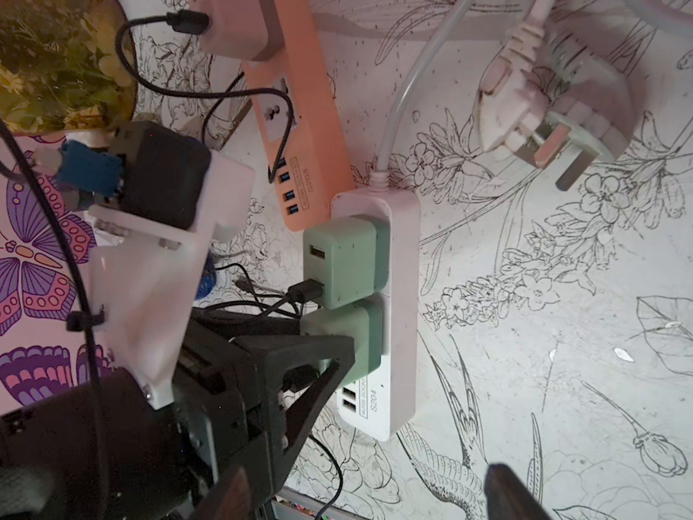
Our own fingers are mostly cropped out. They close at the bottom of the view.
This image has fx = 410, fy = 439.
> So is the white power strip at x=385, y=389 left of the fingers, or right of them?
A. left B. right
B
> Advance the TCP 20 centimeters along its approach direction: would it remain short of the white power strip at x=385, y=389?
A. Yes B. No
B
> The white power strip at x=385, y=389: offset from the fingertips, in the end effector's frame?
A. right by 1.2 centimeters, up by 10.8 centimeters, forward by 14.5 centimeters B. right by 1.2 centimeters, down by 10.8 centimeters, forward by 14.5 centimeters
B
